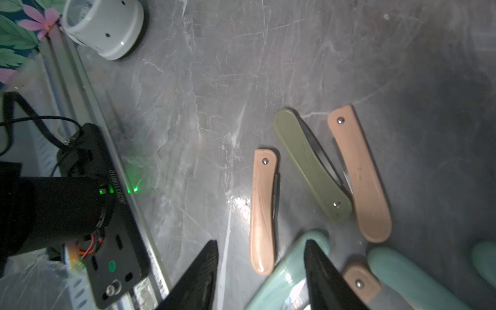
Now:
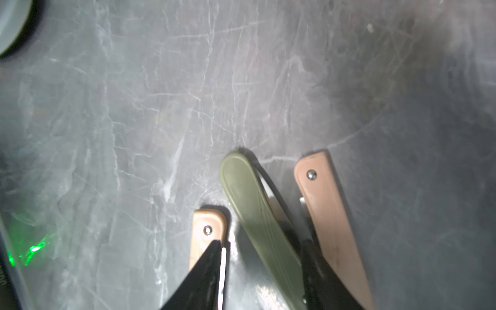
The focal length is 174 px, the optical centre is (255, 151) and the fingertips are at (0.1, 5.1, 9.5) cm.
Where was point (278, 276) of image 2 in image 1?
[316, 190]
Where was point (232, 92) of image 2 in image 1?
[280, 70]
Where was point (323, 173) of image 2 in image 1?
[350, 119]
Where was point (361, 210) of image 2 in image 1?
[379, 147]
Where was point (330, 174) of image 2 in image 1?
[355, 121]
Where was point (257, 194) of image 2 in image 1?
[301, 135]
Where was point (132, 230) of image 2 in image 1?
[209, 167]
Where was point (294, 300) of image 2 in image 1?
[327, 204]
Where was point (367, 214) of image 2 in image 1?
[383, 149]
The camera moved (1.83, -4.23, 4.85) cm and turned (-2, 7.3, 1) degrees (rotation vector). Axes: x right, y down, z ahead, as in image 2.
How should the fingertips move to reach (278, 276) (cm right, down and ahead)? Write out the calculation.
In image 1: (316, 190)
Lens distortion: small
Without the rotation = (316, 190) rotated by (2, -7.3, -1) degrees = (292, 182)
Disparity in y = 182 − 276 = -94 px
Pixels from centre = 182 − 151 = 31 px
Depth = (focal length × move down − pixels from centre × move ahead) / disparity = (174 × (-4.23) − 31 × 4.85) / (-94) = (-736.02 − 150.35) / (-94) = -886.37 / (-94) = 9.4 cm
Right of the camera ≈ 1.2 cm
Down from the camera ≈ 6.3 cm
Offset = (right, down, depth) − fingertips = (1.2, 6.3, 9.4) − (0.1, 5.1, 9.5) = (1.1, 1.2, -0.1) cm
Between the fingers? maybe
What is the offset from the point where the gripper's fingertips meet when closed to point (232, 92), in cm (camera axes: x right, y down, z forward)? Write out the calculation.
In image 1: (280, 70)
Lens distortion: small, but non-square pixels can throw off triangulation
Depth by eye ≈ 12.2 cm
Right of the camera ≈ -1.6 cm
Down from the camera ≈ -3.8 cm
Offset = (right, down, depth) − fingertips = (-1.6, -3.8, 12.2) − (0.1, 5.1, 9.5) = (-1.7, -8.9, 2.7) cm
Between the fingers? no
